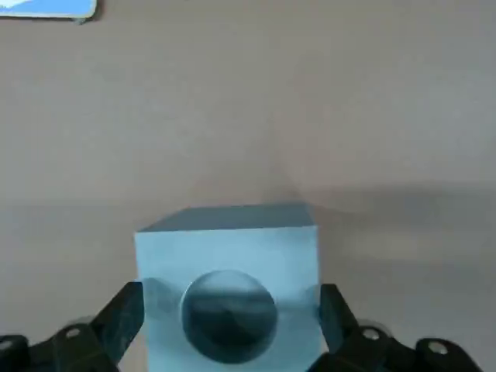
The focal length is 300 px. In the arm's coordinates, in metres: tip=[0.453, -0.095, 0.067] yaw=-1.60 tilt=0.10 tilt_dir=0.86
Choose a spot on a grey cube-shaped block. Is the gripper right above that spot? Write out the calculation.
Grey cube-shaped block: pixel (232, 310)
Spot straight below the gripper: (233, 287)
Offset right in the picture ≈ -0.001 m
Offset up in the picture ≈ -0.013 m
Picture right, in the arm's axes = (cos(yaw), sin(yaw)) = (cos(-1.60), sin(-1.60)) = (-0.029, -1.000)
Picture up, in the arm's axes = (-sin(yaw), cos(yaw)) = (1.000, -0.029)
Move = offset right × picture right + offset up × picture up = -0.001 × (-0.029, -1.000) + (-0.013) × (1.000, -0.029) = (-0.013, 0.001) m
Goal = tip + move = (0.453, -0.095) + (-0.013, 0.001) = (0.440, -0.094) m
Length of the move = √((-0.013)² + 0.001²) = 0.013 m
Lined up (within 0.02 m)? 0.013 < 0.02, so yes
